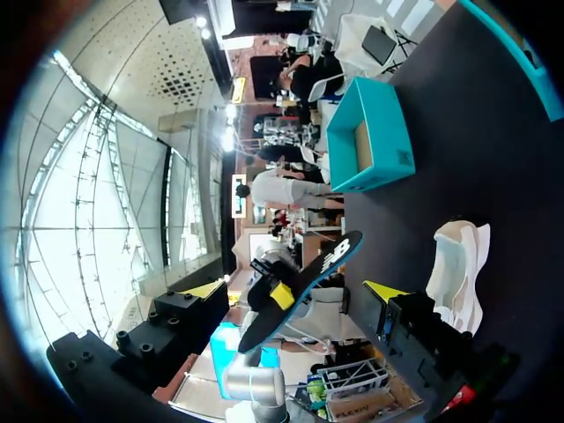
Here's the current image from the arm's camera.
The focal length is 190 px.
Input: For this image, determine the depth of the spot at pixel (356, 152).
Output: 76.7 centimeters from the camera.
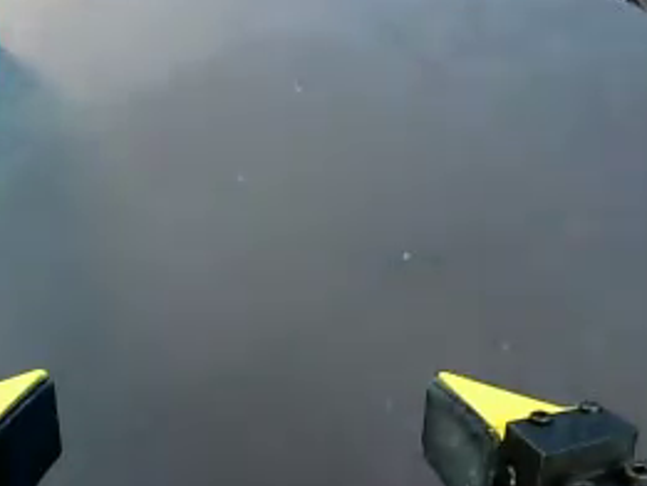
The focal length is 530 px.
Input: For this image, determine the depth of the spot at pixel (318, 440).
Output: 24.2 centimeters from the camera.
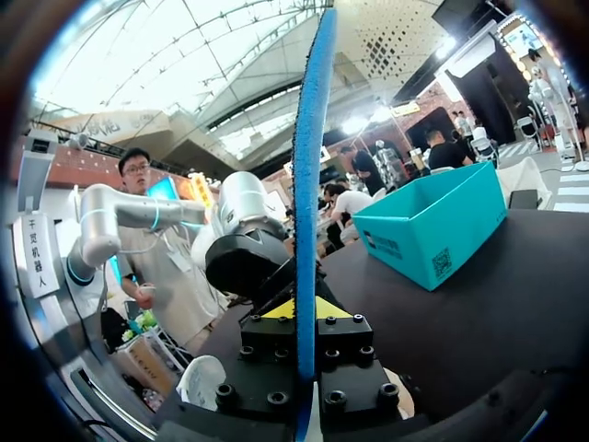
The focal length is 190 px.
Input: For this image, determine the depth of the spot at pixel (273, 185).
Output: 705.2 centimeters from the camera.
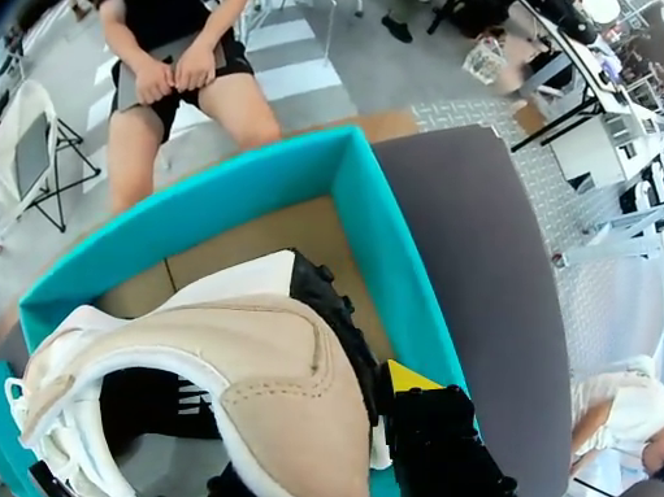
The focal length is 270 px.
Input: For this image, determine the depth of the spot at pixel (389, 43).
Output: 132.2 centimeters from the camera.
